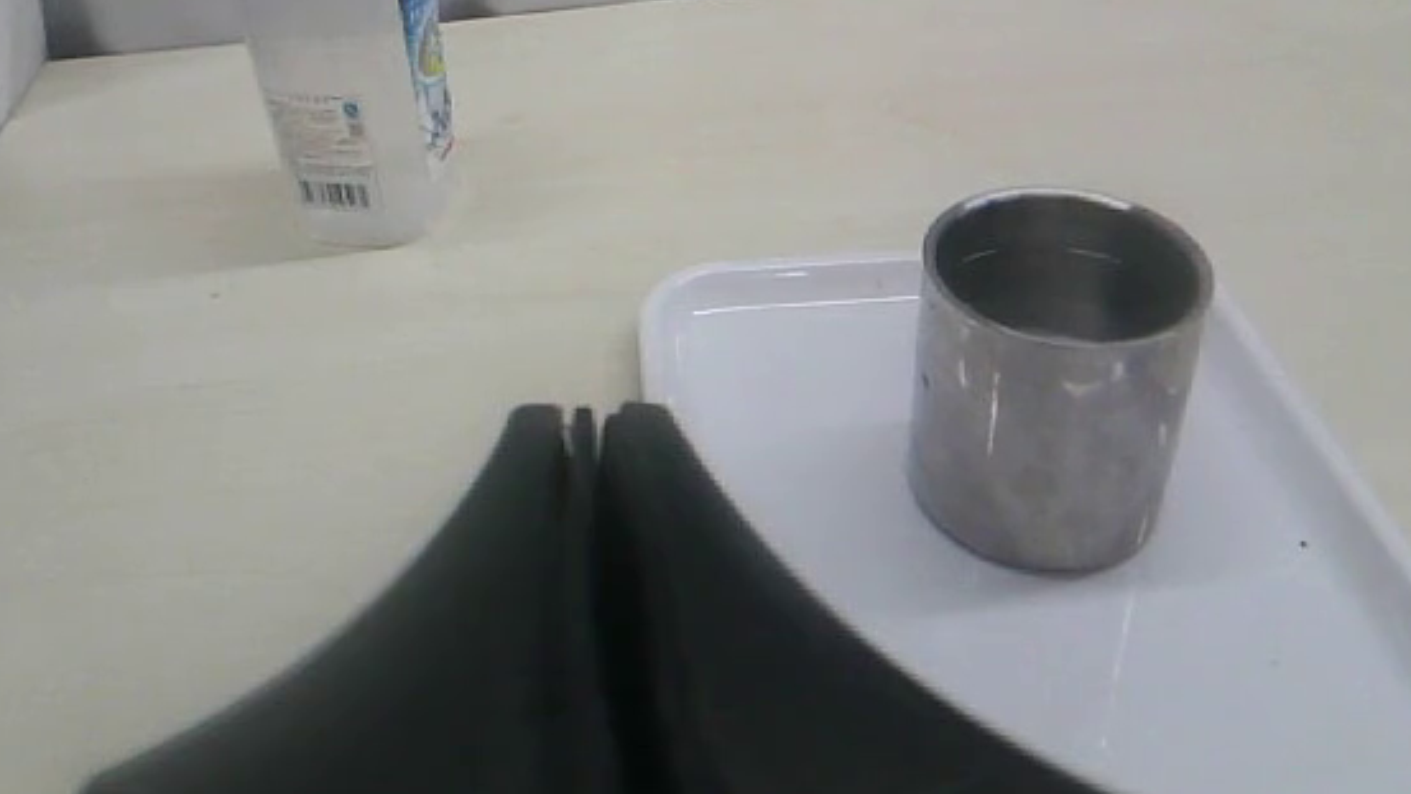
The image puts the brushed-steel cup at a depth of 356 mm.
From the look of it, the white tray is 310 mm from the camera.
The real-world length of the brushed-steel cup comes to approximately 103 mm.
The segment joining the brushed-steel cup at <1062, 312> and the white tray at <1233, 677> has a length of 100 mm.
